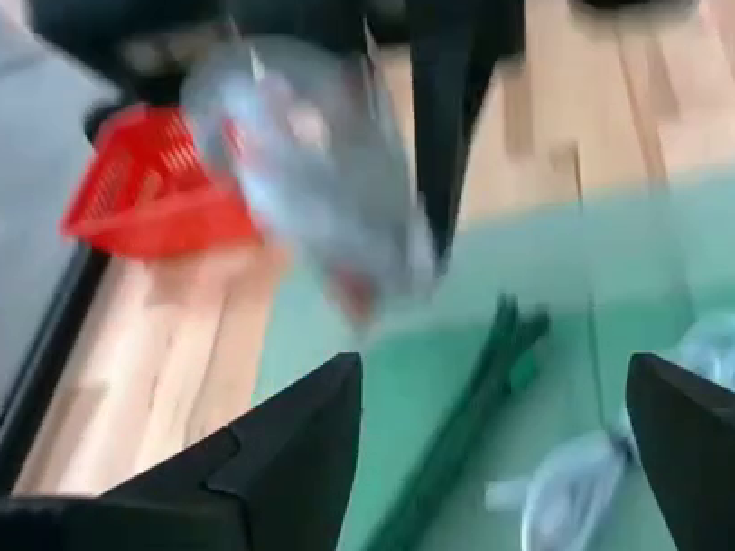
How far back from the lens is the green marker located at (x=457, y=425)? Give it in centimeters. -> ~25.6 cm
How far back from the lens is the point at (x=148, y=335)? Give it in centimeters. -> ~40.8 cm
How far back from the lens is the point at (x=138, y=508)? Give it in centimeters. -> ~4.3 cm
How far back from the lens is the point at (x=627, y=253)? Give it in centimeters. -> ~27.0 cm
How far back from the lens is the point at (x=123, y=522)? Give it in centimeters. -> ~4.1 cm
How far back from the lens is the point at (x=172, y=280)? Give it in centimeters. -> ~42.7 cm
